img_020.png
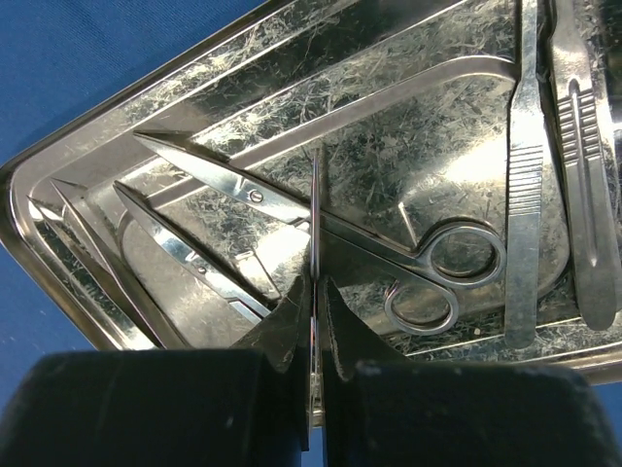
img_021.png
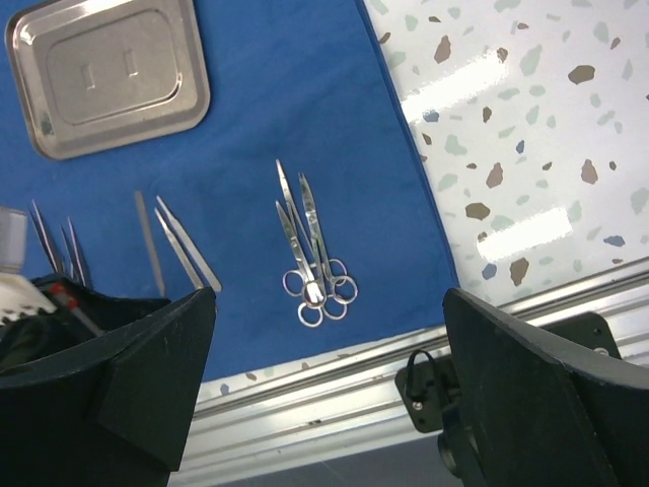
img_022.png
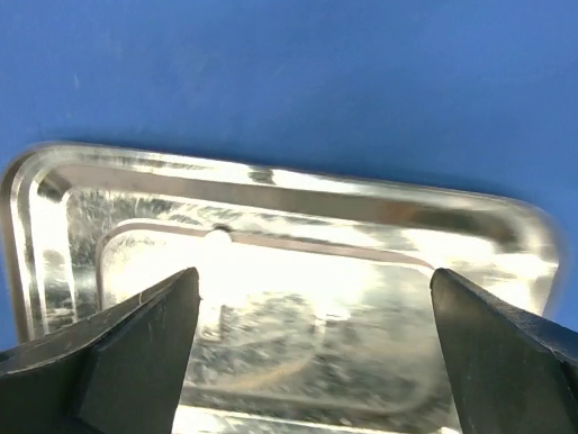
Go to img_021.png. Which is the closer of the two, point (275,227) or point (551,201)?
Point (551,201)

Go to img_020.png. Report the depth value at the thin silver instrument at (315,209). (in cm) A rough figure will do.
14 cm

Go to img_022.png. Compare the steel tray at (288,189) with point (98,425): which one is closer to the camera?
Point (98,425)

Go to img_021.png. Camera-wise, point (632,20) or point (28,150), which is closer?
Point (632,20)

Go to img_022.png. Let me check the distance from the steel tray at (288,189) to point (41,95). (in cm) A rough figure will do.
11 cm

